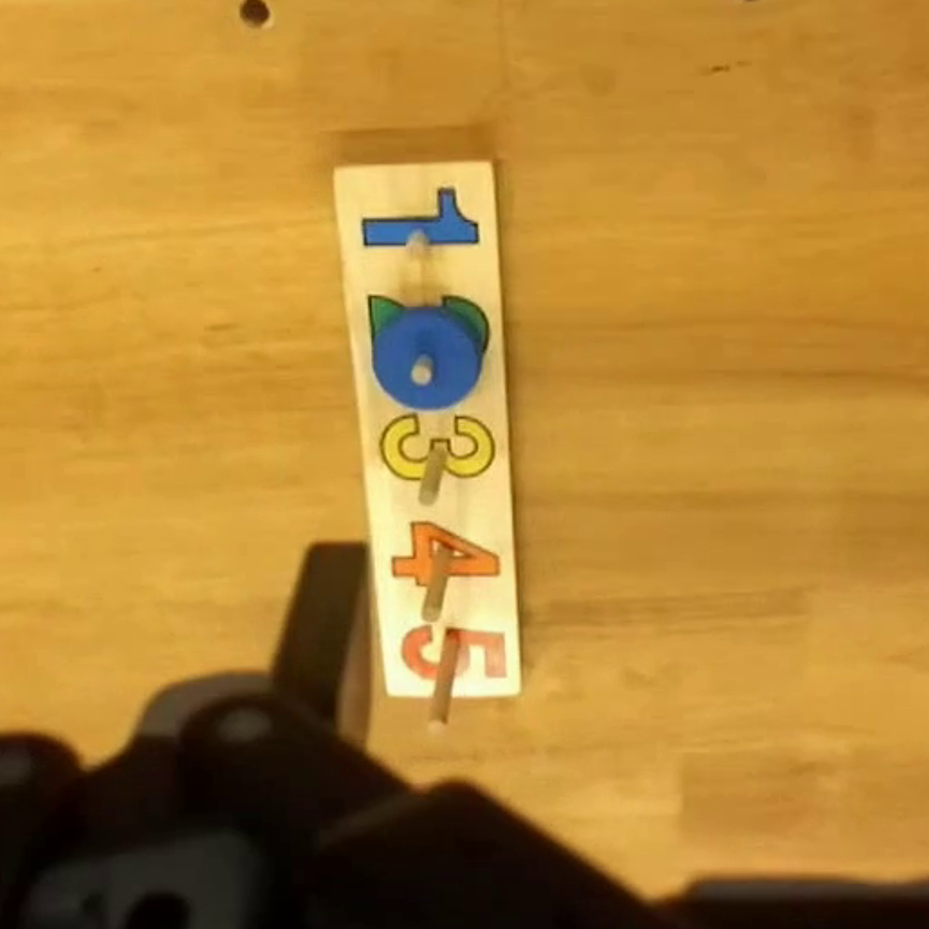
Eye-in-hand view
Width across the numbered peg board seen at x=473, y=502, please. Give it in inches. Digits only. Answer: 2.2
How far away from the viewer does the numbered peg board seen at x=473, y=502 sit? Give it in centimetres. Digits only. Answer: 50.2
